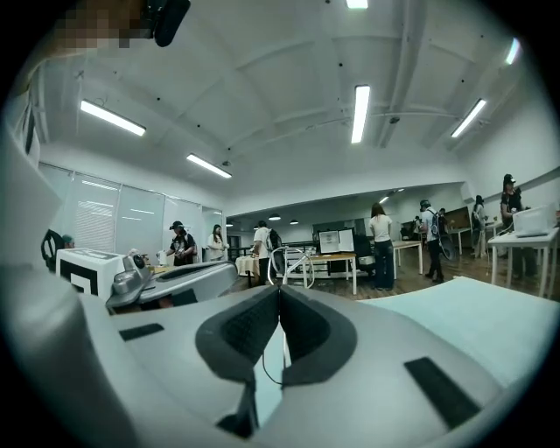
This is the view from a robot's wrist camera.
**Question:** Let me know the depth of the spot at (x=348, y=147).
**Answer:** about 3.13 meters

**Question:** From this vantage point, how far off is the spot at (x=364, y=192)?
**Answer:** about 2.97 meters

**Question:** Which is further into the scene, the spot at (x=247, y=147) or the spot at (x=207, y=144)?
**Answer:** the spot at (x=247, y=147)

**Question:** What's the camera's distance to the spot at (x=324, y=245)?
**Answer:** about 2.54 meters

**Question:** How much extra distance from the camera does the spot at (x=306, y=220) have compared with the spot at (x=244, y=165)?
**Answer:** about 1.80 meters

